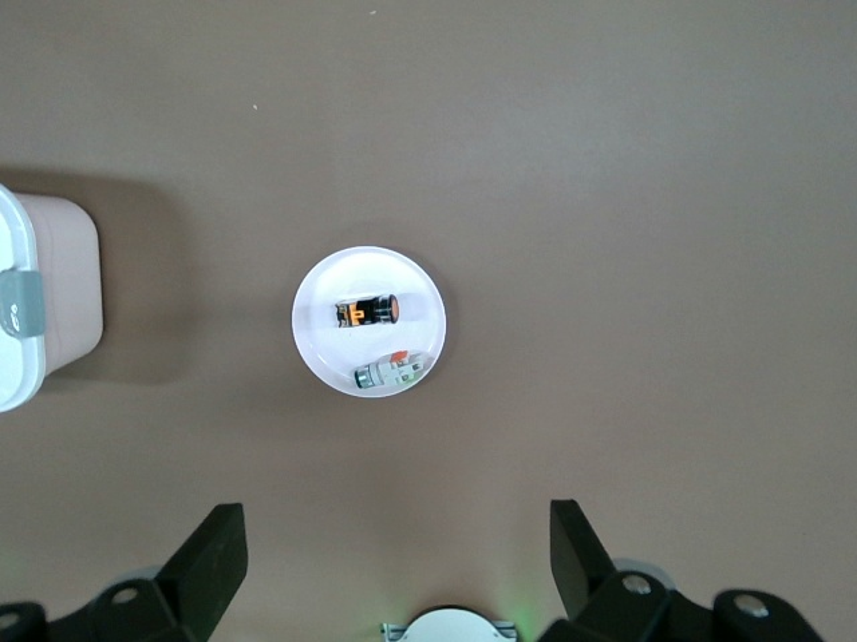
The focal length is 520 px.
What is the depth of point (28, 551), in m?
0.73
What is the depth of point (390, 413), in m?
0.66
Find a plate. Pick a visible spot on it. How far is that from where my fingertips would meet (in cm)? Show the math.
Where the fingertips would meet: at (397, 511), depth ≈ 16.4 cm
Plate: at (355, 273), depth ≈ 61.6 cm
Forward = object depth − fingertip depth = 61.6 − 16.4 = 45.2 cm
Right of the fingertips ≈ -7.9 cm
Down from the fingertips ≈ -11.9 cm
Distance = √(forward² + right² + down²) = √(45.2² + (-7.9)² + (-11.9)²) = 47.4 cm
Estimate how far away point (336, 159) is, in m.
0.60
